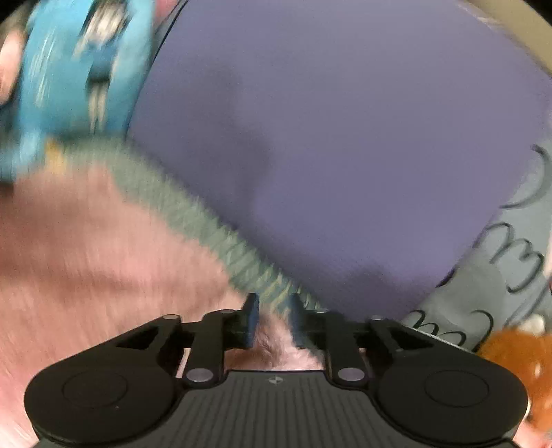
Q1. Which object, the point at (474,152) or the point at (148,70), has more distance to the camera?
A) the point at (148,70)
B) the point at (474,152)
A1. A) the point at (148,70)

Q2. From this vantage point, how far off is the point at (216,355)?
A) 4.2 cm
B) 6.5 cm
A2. B) 6.5 cm

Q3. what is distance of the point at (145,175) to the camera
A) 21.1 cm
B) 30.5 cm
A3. B) 30.5 cm

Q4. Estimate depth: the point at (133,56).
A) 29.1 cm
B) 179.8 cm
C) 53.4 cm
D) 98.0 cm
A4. A) 29.1 cm

